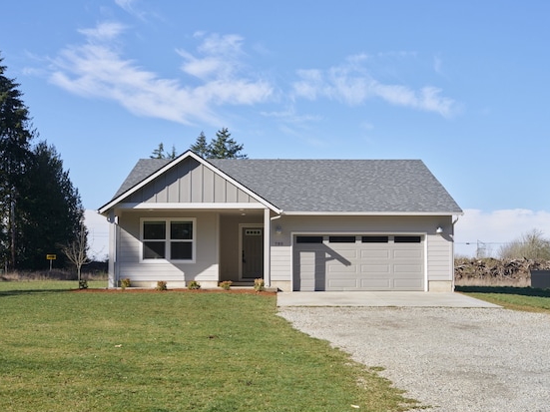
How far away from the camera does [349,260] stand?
21.4m

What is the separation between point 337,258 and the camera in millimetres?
21373

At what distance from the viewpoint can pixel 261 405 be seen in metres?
6.29

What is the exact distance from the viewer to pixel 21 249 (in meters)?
39.6

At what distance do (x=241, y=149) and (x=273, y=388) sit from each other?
47.6 metres

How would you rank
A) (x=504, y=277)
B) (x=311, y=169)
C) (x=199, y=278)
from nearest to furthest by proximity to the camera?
(x=199, y=278)
(x=311, y=169)
(x=504, y=277)

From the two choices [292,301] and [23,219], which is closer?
[292,301]

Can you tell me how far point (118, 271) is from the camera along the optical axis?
69.5 ft

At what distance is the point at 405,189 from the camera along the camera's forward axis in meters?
23.0

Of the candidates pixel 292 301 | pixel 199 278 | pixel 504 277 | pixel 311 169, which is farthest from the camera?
pixel 504 277

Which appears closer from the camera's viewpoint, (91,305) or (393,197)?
(91,305)

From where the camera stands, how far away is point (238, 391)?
22.6ft

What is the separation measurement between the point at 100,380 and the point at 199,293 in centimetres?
1217

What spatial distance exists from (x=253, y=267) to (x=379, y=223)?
17.9ft

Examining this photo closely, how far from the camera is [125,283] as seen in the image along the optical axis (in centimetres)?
2078

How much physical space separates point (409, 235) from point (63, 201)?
26.6 metres

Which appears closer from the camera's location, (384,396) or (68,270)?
(384,396)

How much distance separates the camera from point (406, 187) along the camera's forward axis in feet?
76.3

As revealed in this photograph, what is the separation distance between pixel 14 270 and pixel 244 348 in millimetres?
31130

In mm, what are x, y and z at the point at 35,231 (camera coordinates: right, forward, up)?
(-15219, 38962, -1654)

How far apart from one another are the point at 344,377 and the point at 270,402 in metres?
1.71

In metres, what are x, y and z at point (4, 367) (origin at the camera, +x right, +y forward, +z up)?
(-3.43, 7.75, -2.05)

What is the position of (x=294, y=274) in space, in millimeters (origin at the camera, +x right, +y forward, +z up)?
(700, 21237, -2409)
